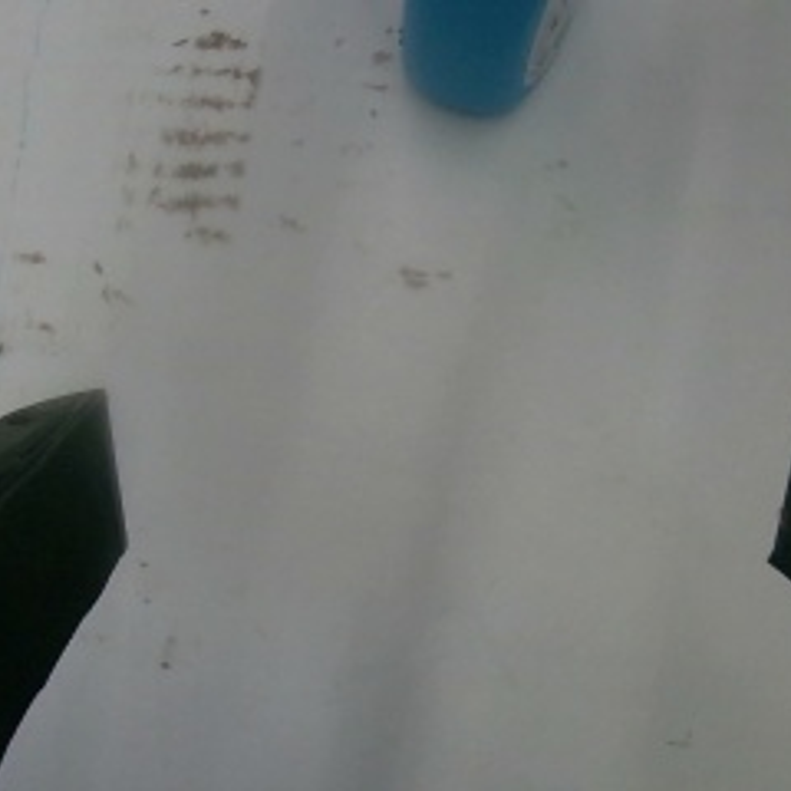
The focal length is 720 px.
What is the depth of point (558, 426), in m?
0.225
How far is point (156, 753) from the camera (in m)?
0.221
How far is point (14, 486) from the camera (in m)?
0.072
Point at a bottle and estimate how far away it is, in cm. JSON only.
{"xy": [479, 41], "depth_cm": 19.4}
